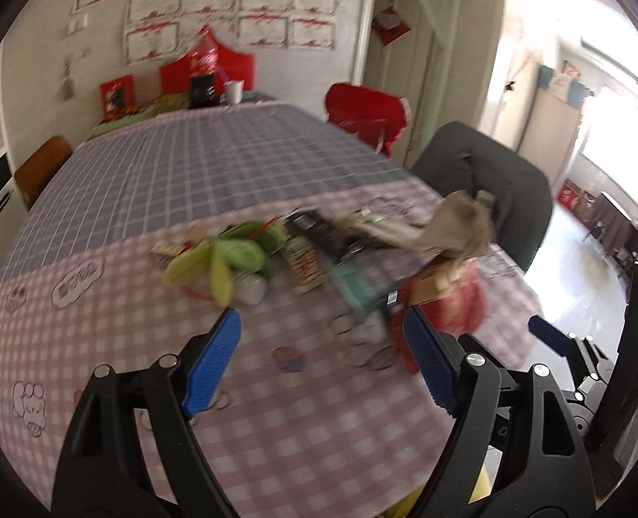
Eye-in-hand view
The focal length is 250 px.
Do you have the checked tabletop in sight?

Yes.

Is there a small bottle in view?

Yes.

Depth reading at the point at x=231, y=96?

Roughly 80.1 centimeters.

